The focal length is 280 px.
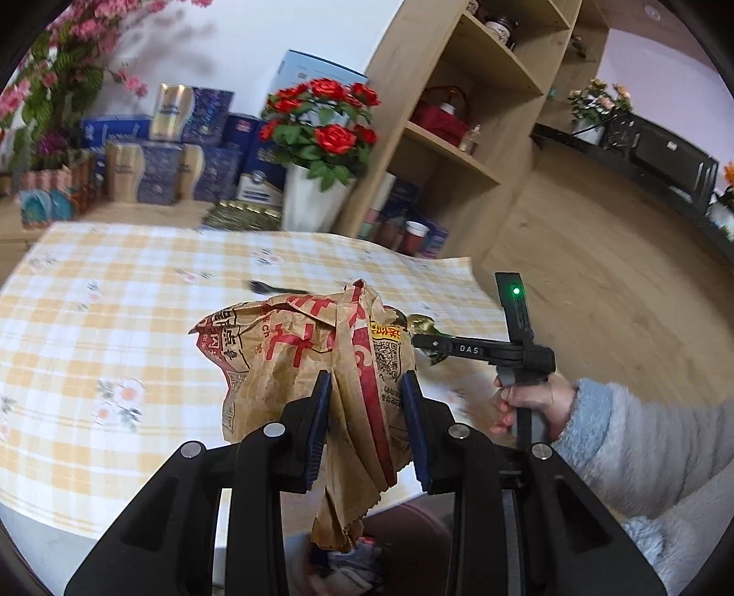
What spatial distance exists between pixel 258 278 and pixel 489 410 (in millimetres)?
448

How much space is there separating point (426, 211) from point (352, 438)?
108.7 cm

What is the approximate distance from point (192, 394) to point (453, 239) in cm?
92.8

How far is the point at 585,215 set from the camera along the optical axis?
0.635m

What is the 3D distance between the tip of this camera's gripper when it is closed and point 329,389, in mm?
26

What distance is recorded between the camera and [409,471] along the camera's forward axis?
0.277 meters

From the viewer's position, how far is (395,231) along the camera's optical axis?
2.803 ft

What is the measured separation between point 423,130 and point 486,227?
434 millimetres

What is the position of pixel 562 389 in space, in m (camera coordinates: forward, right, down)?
(0.255, 0.225, 0.097)

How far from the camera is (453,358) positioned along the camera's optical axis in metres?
0.498

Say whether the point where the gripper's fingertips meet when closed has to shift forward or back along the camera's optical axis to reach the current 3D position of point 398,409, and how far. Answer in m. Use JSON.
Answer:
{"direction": "back", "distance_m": 0.019}

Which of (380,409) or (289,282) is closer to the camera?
(380,409)

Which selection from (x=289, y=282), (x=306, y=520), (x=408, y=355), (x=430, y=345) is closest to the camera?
(x=408, y=355)

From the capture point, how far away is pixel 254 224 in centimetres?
68.2

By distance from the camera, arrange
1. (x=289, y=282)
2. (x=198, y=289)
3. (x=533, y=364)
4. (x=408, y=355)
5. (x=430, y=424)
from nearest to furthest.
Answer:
(x=430, y=424), (x=408, y=355), (x=533, y=364), (x=198, y=289), (x=289, y=282)

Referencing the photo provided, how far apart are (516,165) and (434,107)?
0.331m

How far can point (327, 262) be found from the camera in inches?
23.73

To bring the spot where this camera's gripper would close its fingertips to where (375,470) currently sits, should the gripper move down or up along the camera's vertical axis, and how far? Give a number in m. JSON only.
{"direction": "down", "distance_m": 0.031}

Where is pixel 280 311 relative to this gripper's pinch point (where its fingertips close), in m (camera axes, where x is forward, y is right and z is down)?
(0.033, -0.050, -0.031)

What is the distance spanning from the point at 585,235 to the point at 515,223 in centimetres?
26.7

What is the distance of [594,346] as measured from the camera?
606 mm

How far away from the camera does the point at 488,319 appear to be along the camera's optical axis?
2.339ft

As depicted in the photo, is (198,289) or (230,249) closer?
(198,289)

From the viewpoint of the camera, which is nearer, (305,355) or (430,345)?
(305,355)

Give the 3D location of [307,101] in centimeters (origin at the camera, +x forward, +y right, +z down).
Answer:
(47.0, -12.1, -42.5)

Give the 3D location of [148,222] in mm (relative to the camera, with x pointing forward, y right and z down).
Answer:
(503, -511, -195)

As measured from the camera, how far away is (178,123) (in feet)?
1.623
